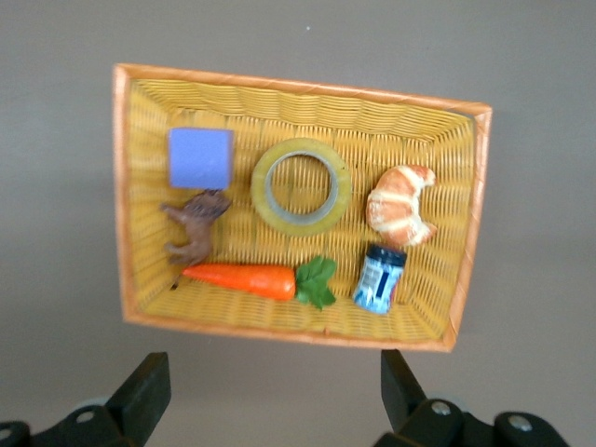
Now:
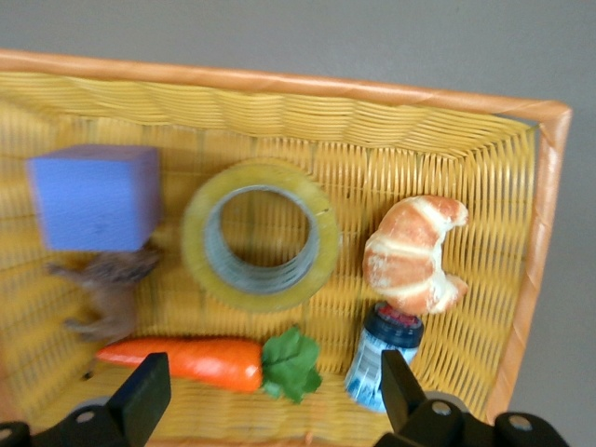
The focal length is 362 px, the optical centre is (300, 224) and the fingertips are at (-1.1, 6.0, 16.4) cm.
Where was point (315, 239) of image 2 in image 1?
[335, 187]
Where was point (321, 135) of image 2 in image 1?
[340, 124]
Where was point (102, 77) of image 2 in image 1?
[215, 83]
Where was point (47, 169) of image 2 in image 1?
[179, 135]
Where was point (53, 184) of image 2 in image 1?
[180, 146]
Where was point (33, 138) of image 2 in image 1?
[159, 122]
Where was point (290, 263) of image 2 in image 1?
[316, 210]
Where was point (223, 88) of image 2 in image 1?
[285, 91]
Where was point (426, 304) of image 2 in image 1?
[408, 235]
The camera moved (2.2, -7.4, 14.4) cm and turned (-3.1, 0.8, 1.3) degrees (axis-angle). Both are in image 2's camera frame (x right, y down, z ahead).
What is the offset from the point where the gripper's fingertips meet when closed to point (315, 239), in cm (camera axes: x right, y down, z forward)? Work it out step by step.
In image 1: (335, 187)
Lens distortion: small
Corrected for the turn = (335, 187) rotated by (3.1, -0.8, -1.3) degrees = (329, 166)
Parallax in y = 166 - 239 = -73 px
Pixels from centre = 166 - 224 = -58 px
Depth = (focal length * move down - pixels from centre * move ahead) / parallax = (362 * (-7.4) - (-58) * 14.4) / (-73) = (-2678.8 - (-835.2)) / (-73) = -1843.6 / (-73) = 25.3 cm
Right of the camera = (x - centre x) * depth / focal length = (315 - 300) * 25.3 / 362 = 1.0 cm
Down from the camera = (y - centre y) * depth / focal length = (239 - 224) * 25.3 / 362 = 1.0 cm
Offset = (right, down, depth) - fingertips = (1.0, 1.0, 25.3) - (-1.1, 6.0, 16.4) = (2.1, -5.0, 8.9) cm
If I closed now, would that point be between the fingertips? no
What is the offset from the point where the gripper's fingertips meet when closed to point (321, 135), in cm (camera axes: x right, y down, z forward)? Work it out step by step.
In image 1: (340, 124)
Lens distortion: small
Corrected for the turn = (340, 124) rotated by (3.1, -0.8, -1.3) degrees = (333, 102)
Parallax in y = 102 - 135 = -33 px
Pixels from centre = 102 - 224 = -122 px
Depth = (focal length * move down - pixels from centre * move ahead) / parallax = (362 * (-7.4) - (-122) * 14.4) / (-33) = (-2678.8 - (-1756.8)) / (-33) = -922 / (-33) = 27.9 cm
Right of the camera = (x - centre x) * depth / focal length = (321 - 300) * 27.9 / 362 = 1.6 cm
Down from the camera = (y - centre y) * depth / focal length = (135 - 224) * 27.9 / 362 = -6.9 cm
Offset = (right, down, depth) - fingertips = (1.6, -6.9, 27.9) - (-1.1, 6.0, 16.4) = (2.7, -12.9, 11.5) cm
If I closed now, would that point be between the fingertips? no
